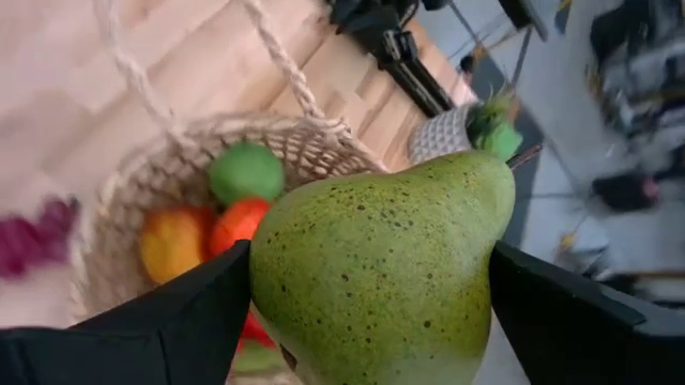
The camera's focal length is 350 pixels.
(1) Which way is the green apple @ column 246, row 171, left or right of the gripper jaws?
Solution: left
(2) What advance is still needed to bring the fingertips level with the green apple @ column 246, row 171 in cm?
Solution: 26.5
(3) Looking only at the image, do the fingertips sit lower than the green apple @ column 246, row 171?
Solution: yes
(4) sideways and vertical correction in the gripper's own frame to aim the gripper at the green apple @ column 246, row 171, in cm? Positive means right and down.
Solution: (-11.2, 5.4)
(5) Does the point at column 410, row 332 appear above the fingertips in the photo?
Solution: no
